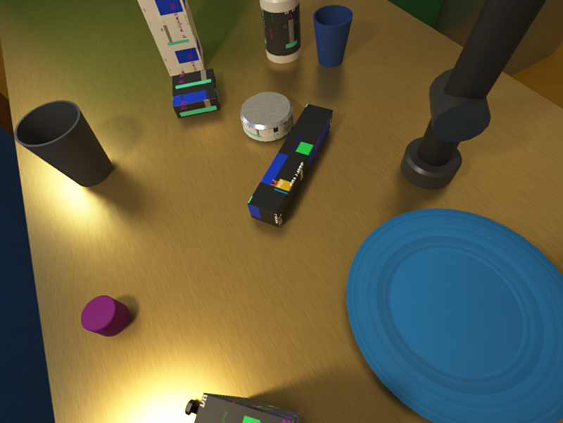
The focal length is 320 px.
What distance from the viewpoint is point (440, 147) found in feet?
1.297

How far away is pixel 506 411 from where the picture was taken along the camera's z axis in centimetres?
29.9

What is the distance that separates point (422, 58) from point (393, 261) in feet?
1.375

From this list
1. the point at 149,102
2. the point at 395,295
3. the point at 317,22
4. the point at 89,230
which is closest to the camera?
the point at 395,295

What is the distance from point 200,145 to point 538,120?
0.532 meters

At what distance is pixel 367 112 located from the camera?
21.07 inches

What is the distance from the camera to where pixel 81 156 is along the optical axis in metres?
0.449

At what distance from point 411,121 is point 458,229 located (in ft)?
0.670

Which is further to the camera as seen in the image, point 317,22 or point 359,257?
point 317,22

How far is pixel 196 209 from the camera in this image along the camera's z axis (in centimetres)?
46.2

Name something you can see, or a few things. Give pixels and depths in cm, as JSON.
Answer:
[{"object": "plate", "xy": [459, 318], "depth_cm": 35.4}, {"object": "cylinder", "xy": [105, 316], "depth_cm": 35.8}, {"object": "cup", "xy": [331, 34], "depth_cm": 54.3}, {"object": "box", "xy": [195, 93], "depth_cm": 55.6}]

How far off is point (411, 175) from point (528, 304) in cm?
19.8

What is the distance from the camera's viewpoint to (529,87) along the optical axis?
1511mm

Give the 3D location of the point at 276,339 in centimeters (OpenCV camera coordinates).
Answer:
(-0.6, 14.4, 36.2)

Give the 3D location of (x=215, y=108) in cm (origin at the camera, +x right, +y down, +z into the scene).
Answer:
(-11.6, -18.1, 56.2)

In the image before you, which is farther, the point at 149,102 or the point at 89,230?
the point at 149,102

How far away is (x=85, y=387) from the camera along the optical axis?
35.3 centimetres

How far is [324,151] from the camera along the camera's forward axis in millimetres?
499
